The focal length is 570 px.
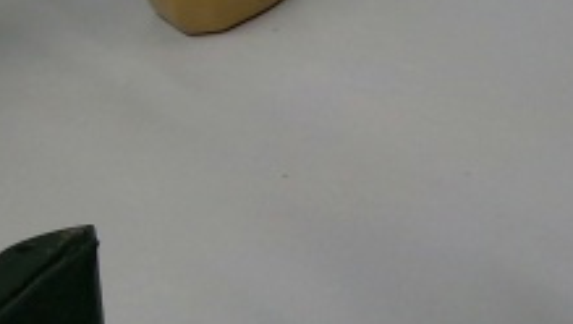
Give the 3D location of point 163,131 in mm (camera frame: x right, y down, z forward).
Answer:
(-55, -13, 260)

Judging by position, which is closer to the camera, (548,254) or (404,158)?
(548,254)

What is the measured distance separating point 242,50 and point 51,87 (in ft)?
0.334

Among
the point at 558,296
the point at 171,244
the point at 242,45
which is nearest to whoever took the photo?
the point at 558,296

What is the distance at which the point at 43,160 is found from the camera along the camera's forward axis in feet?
0.862

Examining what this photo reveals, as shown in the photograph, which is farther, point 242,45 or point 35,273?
point 242,45

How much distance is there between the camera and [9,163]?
26.6 cm

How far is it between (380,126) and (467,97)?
0.039 metres

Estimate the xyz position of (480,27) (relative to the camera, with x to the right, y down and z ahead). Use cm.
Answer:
(9.3, -6.4, 27.2)

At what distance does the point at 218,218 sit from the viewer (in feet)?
0.709

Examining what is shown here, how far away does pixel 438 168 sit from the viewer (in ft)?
0.696

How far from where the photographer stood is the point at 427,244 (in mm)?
188

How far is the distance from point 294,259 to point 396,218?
0.039m

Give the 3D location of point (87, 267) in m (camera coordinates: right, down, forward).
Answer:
(-0.029, 0.016, 0.085)

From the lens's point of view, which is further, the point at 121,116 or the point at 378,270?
the point at 121,116

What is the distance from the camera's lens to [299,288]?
18.6 cm

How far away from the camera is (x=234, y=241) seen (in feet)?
0.677

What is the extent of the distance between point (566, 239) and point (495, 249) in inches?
0.90

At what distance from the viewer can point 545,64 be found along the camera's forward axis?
0.243 meters

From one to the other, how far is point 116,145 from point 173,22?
3.42 inches

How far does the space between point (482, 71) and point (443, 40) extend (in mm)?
31

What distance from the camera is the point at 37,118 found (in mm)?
287

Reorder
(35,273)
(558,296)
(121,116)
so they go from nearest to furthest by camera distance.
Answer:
(35,273)
(558,296)
(121,116)
